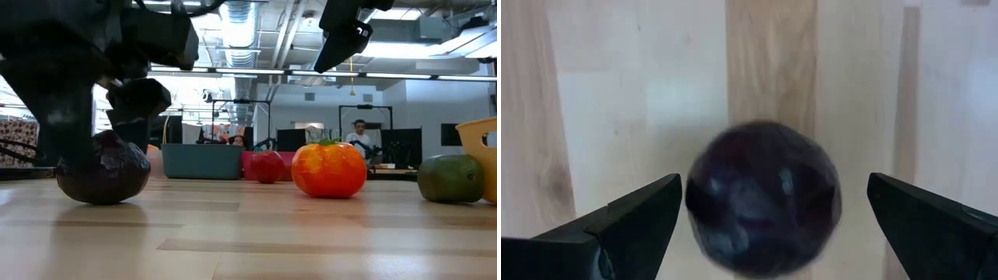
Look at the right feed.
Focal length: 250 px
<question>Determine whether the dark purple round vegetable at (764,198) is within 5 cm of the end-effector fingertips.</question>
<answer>Yes</answer>
